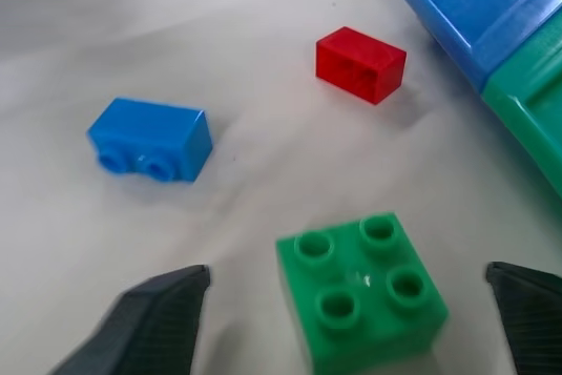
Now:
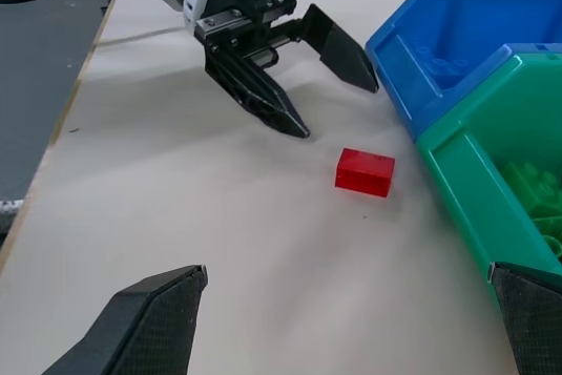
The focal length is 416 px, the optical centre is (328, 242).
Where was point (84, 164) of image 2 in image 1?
out of view
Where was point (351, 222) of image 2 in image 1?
hidden
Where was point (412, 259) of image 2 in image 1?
hidden
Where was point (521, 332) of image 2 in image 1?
on the gripper
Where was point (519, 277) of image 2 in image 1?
on the gripper
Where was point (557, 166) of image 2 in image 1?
out of view
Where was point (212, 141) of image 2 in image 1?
hidden
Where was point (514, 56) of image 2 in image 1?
out of view
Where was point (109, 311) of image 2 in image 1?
on the gripper
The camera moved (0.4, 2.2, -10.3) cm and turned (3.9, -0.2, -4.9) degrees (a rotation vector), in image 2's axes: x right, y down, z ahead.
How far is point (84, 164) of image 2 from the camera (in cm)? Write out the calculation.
In image 1: out of view, so can't triangulate
Depth ~ 25.3 cm
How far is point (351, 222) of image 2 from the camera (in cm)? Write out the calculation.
In image 1: hidden, so can't triangulate
Depth ~ 23.7 cm
